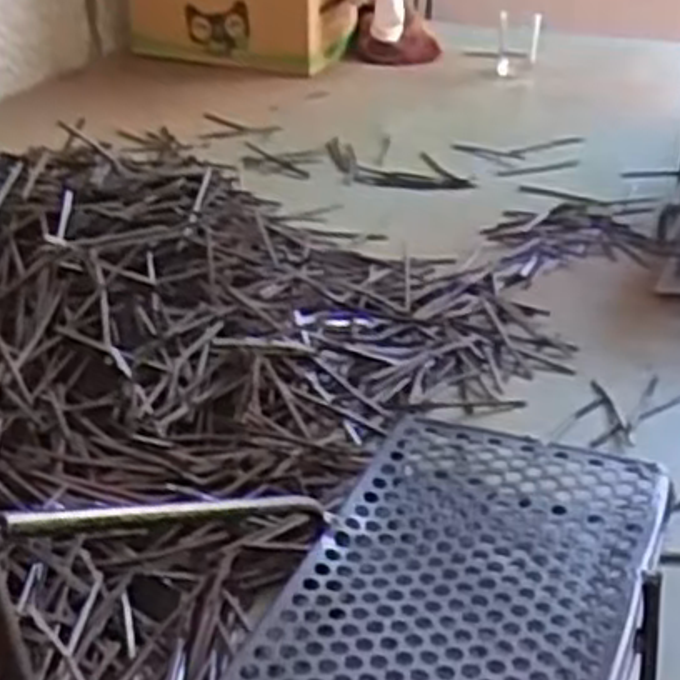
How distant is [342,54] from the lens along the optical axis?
65.26 inches

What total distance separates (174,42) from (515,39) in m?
0.501

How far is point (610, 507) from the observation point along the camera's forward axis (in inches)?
20.95

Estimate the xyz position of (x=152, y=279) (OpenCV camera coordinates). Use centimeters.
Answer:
(-13.4, -4.4, 78.8)

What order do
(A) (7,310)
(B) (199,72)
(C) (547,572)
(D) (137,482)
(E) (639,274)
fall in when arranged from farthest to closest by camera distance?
(B) (199,72), (E) (639,274), (A) (7,310), (D) (137,482), (C) (547,572)

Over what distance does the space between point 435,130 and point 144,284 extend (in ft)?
2.129

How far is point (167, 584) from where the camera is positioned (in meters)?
0.605

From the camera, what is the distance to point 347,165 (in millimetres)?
1237

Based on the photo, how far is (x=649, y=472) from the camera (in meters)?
0.558

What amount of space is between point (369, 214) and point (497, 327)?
27.1 centimetres

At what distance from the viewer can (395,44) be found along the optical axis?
1628 millimetres

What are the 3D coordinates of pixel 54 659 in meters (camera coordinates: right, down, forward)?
(-0.137, 0.153, 0.524)

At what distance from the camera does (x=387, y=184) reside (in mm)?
1195

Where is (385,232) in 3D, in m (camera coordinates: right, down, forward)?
(0.044, -0.103, 1.060)

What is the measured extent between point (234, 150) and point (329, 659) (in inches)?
35.86

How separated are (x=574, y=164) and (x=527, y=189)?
9.2 cm

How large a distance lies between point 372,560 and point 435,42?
1.270 m

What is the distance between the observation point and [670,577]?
0.617 metres

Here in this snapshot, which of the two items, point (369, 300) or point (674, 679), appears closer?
point (674, 679)

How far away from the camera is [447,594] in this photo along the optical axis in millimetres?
484

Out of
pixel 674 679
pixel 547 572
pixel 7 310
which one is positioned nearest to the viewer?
pixel 547 572

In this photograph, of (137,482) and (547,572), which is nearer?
(547,572)

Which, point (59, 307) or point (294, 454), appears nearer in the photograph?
point (294, 454)
